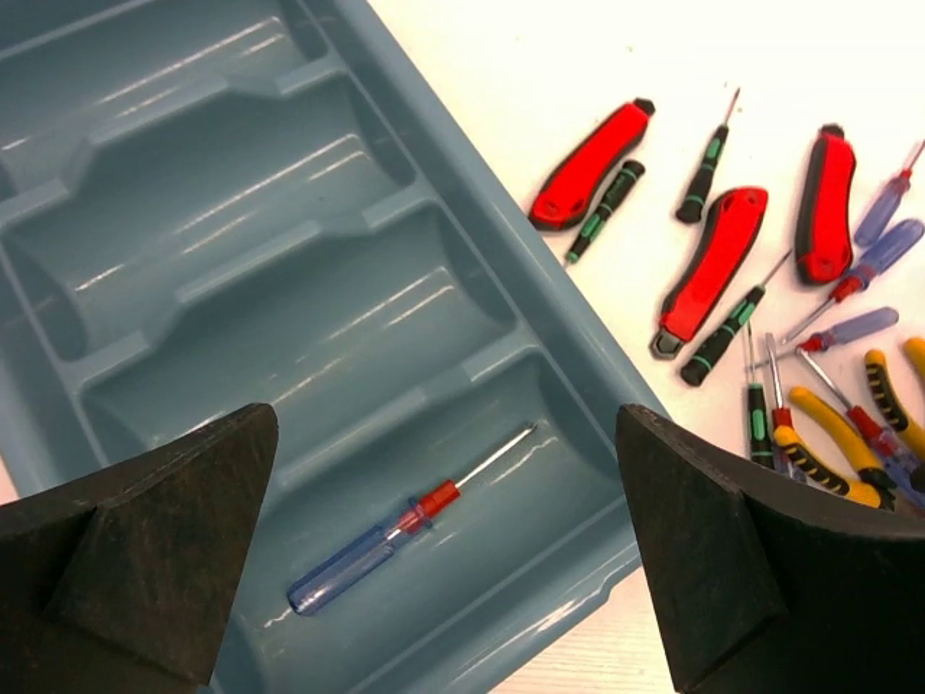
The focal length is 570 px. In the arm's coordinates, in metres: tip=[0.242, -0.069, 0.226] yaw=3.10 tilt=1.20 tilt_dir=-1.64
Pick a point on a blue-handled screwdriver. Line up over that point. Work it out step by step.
Blue-handled screwdriver: pixel (383, 542)
Spot straight below the gripper: (432, 486)
Gap right in the picture ≈ -0.029 m
Gap up in the picture ≈ -0.034 m
Picture right, in the arm's axes = (cos(yaw), sin(yaw)) = (cos(3.10), sin(3.10)) = (-0.999, 0.042)
Picture up, in the arm's axes = (-sin(yaw), cos(yaw)) = (-0.042, -0.999)
Move = gap right * picture right + gap up * picture up = -0.029 * (-0.999, 0.042) + (-0.034) * (-0.042, -0.999) = (0.030, 0.033) m
New position = tip + move = (0.242, -0.069) + (0.030, 0.033) = (0.272, -0.036) m
Length of the move = sqrt(0.030^2 + 0.033^2) = 0.045 m
Lined up before moving (within 0.02 m)? 0.045 >= 0.02, so no
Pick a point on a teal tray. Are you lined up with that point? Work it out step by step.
Teal tray: pixel (506, 232)
Spot straight below the gripper: (432, 486)
Gap right in the picture ≈ 0.038 m
Gap up in the picture ≈ 0.136 m
Picture right, in the arm's axes = (cos(yaw), sin(yaw)) = (cos(3.10), sin(3.10)) = (-0.999, 0.042)
Picture up, in the arm's axes = (-sin(yaw), cos(yaw)) = (-0.042, -0.999)
Move = gap right * picture right + gap up * picture up = 0.038 * (-0.999, 0.042) + 0.136 * (-0.042, -0.999) = (-0.044, -0.134) m
New position = tip + move = (0.242, -0.069) + (-0.044, -0.134) = (0.198, -0.203) m
Length of the move = sqrt((-0.044)^2 + (-0.134)^2) = 0.141 m
Lined up (within 0.02 m)? 0.141 >= 0.02, so no
